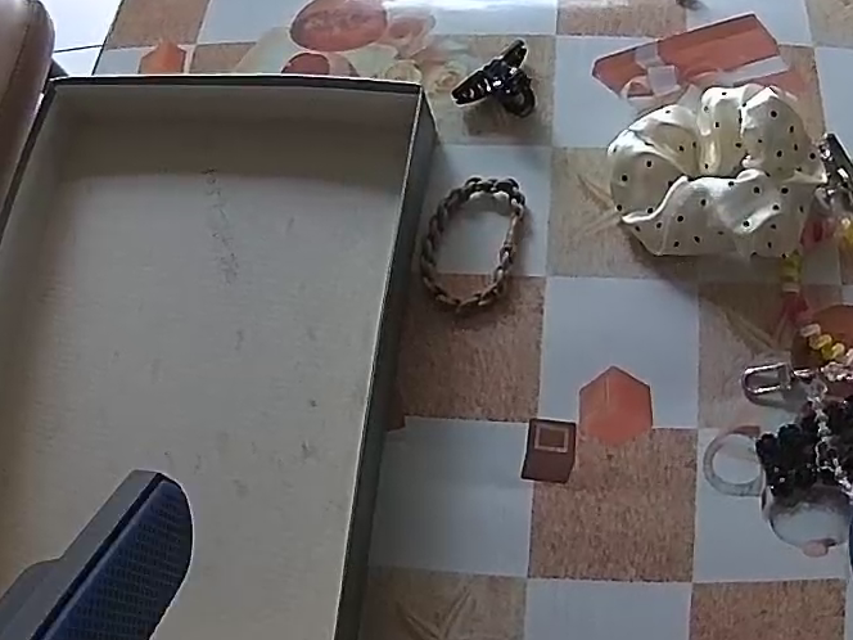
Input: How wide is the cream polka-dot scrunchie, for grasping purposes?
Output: Approximately 94mm.
